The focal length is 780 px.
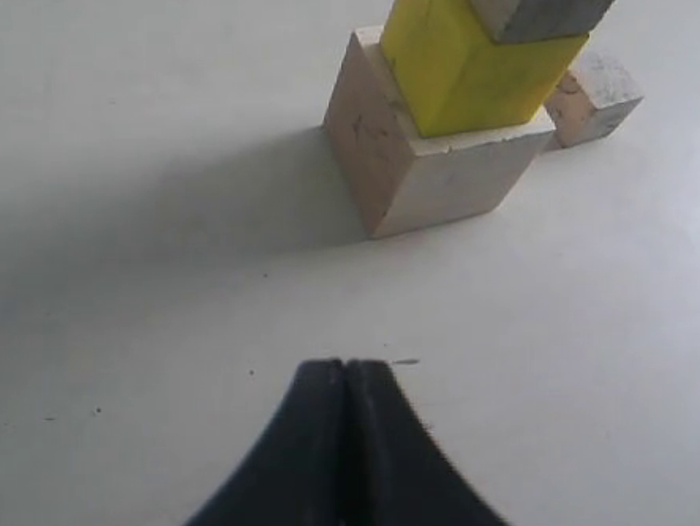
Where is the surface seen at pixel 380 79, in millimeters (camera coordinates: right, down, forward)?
(14, -88, 367)

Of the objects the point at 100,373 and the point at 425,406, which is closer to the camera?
the point at 100,373

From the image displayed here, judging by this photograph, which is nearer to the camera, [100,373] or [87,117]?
[100,373]

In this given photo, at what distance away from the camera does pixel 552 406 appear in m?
0.399

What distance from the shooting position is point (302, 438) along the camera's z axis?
0.303 ft

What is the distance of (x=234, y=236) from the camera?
400 millimetres

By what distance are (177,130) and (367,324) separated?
5.87 inches

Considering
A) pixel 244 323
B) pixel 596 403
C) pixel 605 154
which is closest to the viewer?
pixel 244 323

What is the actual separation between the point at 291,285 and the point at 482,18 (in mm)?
163

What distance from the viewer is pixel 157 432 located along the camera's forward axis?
348 mm

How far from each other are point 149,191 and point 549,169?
0.775 feet

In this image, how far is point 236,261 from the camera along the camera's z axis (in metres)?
0.394

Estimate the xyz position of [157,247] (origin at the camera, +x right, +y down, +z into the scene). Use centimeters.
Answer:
(-9.6, -0.8, 38.7)

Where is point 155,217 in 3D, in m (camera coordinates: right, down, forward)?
(-0.099, -0.023, 0.395)

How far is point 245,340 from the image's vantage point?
376mm

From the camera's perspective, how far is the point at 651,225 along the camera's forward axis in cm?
46.9

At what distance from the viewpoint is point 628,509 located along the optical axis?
0.383m

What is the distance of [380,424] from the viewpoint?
0.316 ft

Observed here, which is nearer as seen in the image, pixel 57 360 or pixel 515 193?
pixel 57 360

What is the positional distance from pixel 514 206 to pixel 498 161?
7.0 cm

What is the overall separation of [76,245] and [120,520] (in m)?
0.130

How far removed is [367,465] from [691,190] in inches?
18.02

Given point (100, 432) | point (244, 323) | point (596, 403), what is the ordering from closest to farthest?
point (100, 432)
point (244, 323)
point (596, 403)
